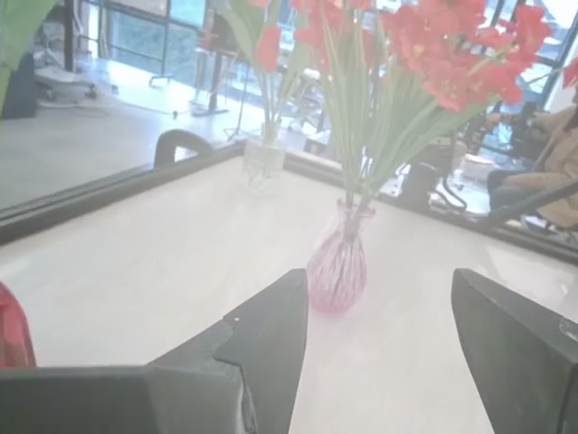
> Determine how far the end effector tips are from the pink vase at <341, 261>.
25.4cm.
